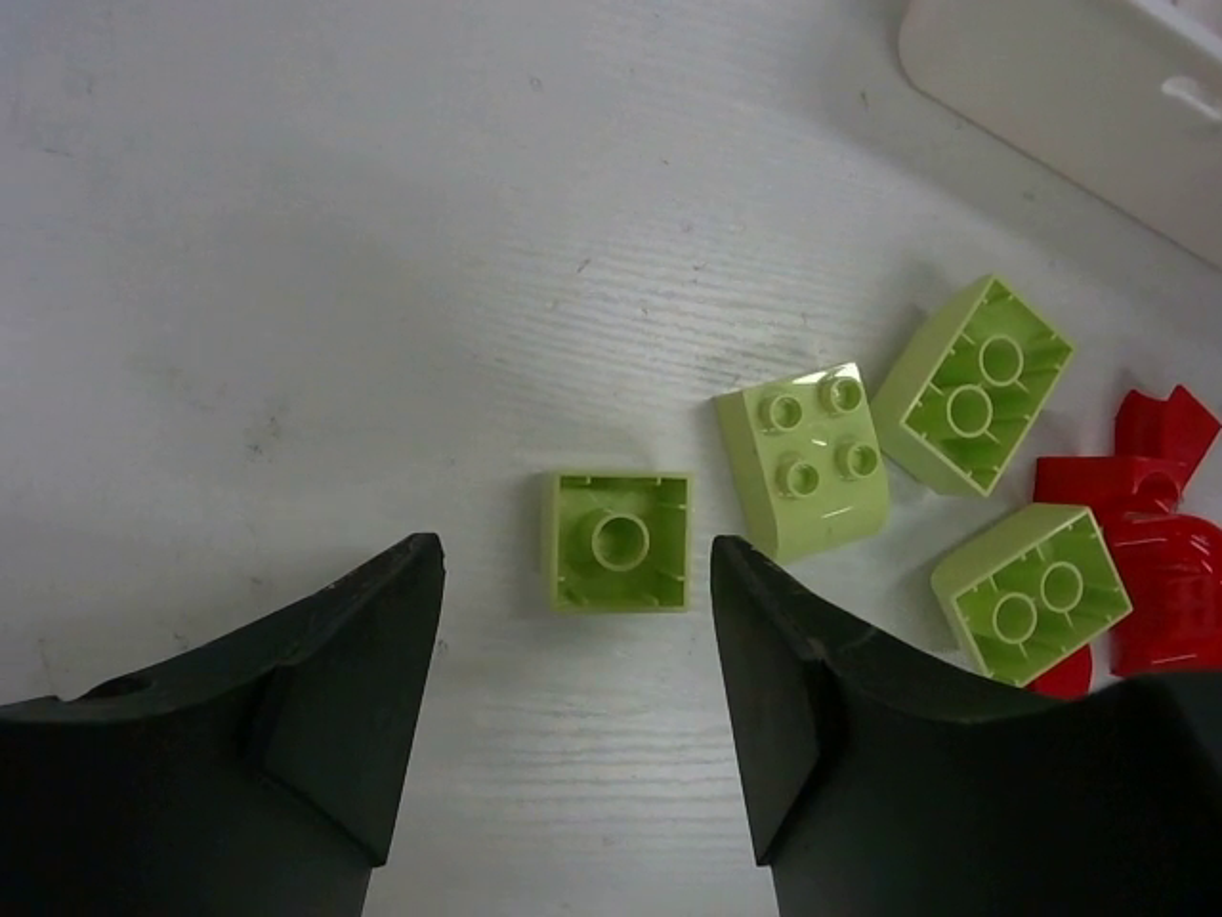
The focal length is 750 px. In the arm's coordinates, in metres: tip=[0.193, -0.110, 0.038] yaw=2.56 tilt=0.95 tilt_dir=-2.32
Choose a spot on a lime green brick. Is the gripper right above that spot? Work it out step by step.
Lime green brick: pixel (799, 434)
Spot straight below the gripper: (573, 545)
Error right in the picture: about 0.054 m
Error up in the picture: about 0.025 m
Picture right, in the arm's axes = (cos(yaw), sin(yaw)) = (cos(2.56), sin(2.56)) = (-0.836, 0.549)
Picture up, in the arm's axes = (-sin(yaw), cos(yaw)) = (-0.549, -0.836)
Move = error right * picture right + error up * picture up = 0.054 * (-0.836, 0.549) + 0.025 * (-0.549, -0.836) = (-0.059, 0.009) m
New position = tip + move = (0.193, -0.110) + (-0.059, 0.009) = (0.134, -0.101) m
Distance to move = sqrt((-0.059)^2 + 0.009^2) = 0.060 m
Lined up (within 0.02 m)? 0.060 >= 0.02, so no
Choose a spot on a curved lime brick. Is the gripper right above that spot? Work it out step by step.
Curved lime brick: pixel (957, 405)
Spot straight below the gripper: (573, 545)
Error right in the picture: about 0.101 m
Error up in the picture: about 0.033 m
Picture right, in the arm's axes = (cos(yaw), sin(yaw)) = (cos(2.56), sin(2.56)) = (-0.836, 0.549)
Picture up, in the arm's axes = (-sin(yaw), cos(yaw)) = (-0.549, -0.836)
Move = error right * picture right + error up * picture up = 0.101 * (-0.836, 0.549) + 0.033 * (-0.549, -0.836) = (-0.103, 0.028) m
New position = tip + move = (0.193, -0.110) + (-0.103, 0.028) = (0.090, -0.082) m
Distance to move = sqrt((-0.103)^2 + 0.028^2) = 0.107 m
Lined up (within 0.02 m)? 0.107 >= 0.02, so no
